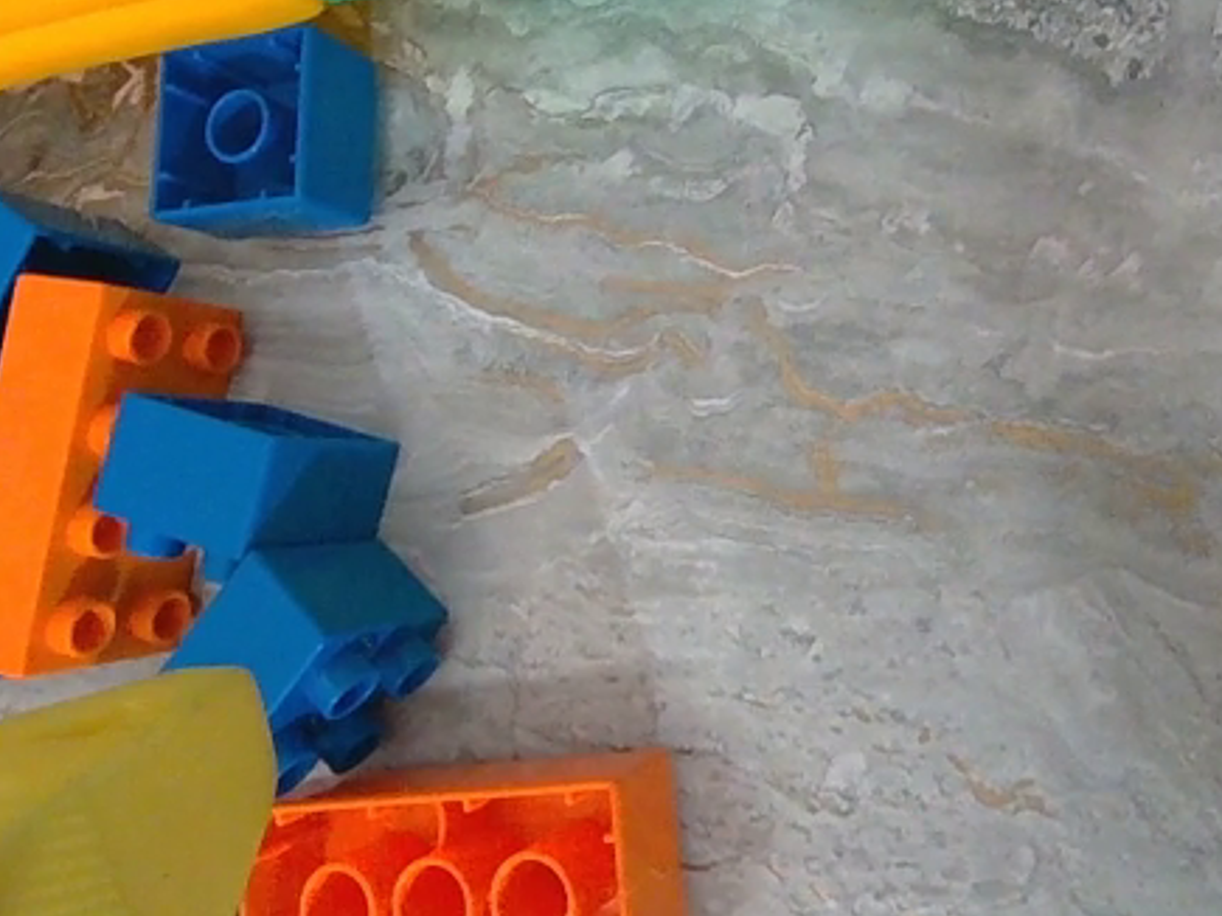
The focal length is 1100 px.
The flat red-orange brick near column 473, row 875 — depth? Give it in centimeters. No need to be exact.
Roughly 15 cm

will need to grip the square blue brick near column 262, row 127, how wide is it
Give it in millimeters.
Roughly 37 mm

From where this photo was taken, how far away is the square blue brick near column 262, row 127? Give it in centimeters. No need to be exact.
Roughly 19 cm

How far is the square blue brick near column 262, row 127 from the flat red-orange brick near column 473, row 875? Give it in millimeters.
Roughly 123 mm

